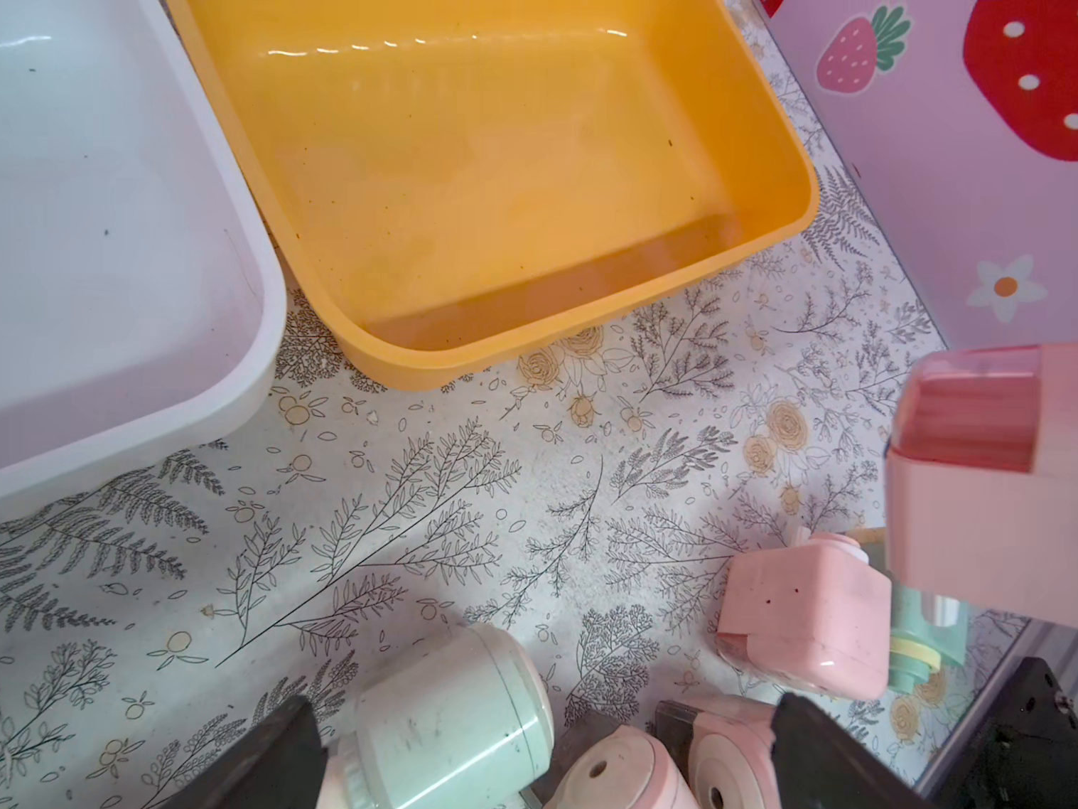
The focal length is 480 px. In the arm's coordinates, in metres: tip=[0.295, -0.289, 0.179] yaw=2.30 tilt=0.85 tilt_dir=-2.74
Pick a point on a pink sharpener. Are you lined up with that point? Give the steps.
Pink sharpener: at (805, 617)
Spot straight below the gripper: (476, 665)
Gap right in the picture ~ 0.169 m
Gap up in the picture ~ 0.013 m
Picture right, in the arm's axes = (cos(yaw), sin(yaw)) = (cos(2.30), sin(2.30)) = (-0.666, 0.746)
Picture up, in the arm's axes = (-sin(yaw), cos(yaw)) = (-0.746, -0.666)
Move = gap right * picture right + gap up * picture up = 0.169 * (-0.666, 0.746) + 0.013 * (-0.746, -0.666) = (-0.122, 0.117) m
Goal = tip + move = (0.295, -0.289) + (-0.122, 0.117) = (0.173, -0.172) m
Length of the move = sqrt((-0.122)**2 + 0.117**2) = 0.169 m
Lined up (within 0.02 m)? 0.169 >= 0.02, so no
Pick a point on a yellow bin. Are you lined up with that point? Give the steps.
Yellow bin: at (507, 164)
Spot straight below the gripper: (476, 665)
Gap right in the picture ~ 0.021 m
Gap up in the picture ~ 0.286 m
Picture right, in the arm's axes = (cos(yaw), sin(yaw)) = (cos(2.30), sin(2.30)) = (-0.666, 0.746)
Picture up, in the arm's axes = (-sin(yaw), cos(yaw)) = (-0.746, -0.666)
Move = gap right * picture right + gap up * picture up = 0.021 * (-0.666, 0.746) + 0.286 * (-0.746, -0.666) = (-0.227, -0.175) m
Goal = tip + move = (0.295, -0.289) + (-0.227, -0.175) = (0.068, -0.464) m
Length of the move = sqrt((-0.227)**2 + (-0.175)**2) = 0.287 m
Lined up (within 0.02 m)? 0.287 >= 0.02, so no
